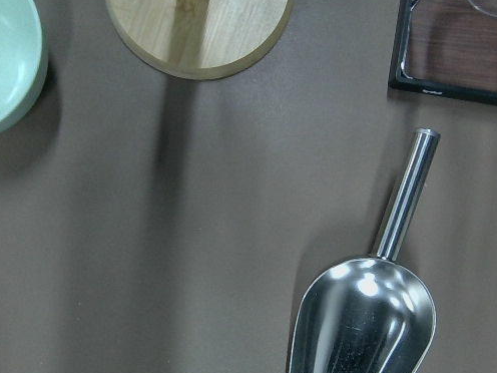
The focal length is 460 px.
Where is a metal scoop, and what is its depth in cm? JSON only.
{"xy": [364, 330], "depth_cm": 33.9}
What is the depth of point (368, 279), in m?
0.327
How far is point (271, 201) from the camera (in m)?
0.367
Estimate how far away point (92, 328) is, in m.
0.361
